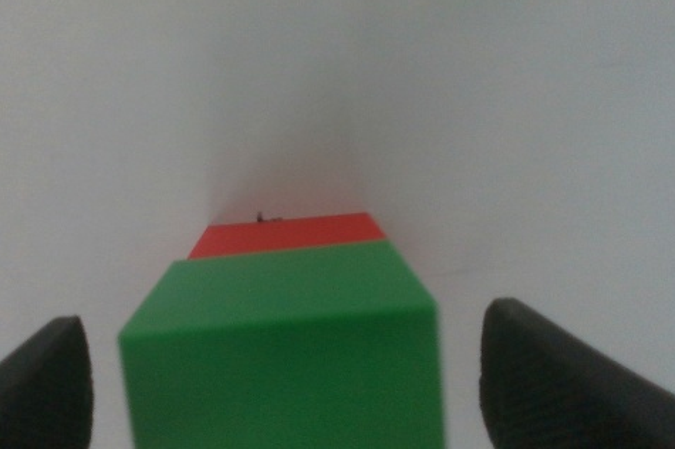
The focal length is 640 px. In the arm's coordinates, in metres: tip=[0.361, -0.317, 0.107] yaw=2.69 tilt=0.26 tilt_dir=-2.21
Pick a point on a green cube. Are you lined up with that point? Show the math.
Green cube: pixel (286, 350)
Going straight down, the gripper lands at: (292, 360)
Offset right in the image ≈ -0.002 m
Offset up in the image ≈ 0.009 m
Image right, in the arm's axes = (cos(yaw), sin(yaw)) = (cos(2.69), sin(2.69)) = (-0.900, 0.436)
Image up, in the arm's axes = (-sin(yaw), cos(yaw)) = (-0.436, -0.900)
Move = offset right × image right + offset up × image up = -0.002 × (-0.900, 0.436) + 0.009 × (-0.436, -0.900) = (-0.002, -0.009) m
New position = tip + move = (0.361, -0.317) + (-0.002, -0.009) = (0.359, -0.326) m
Length of the move = √((-0.002)² + (-0.009)²) = 0.009 m
Lined up (within 0.02 m)? 0.009 < 0.02, so yes
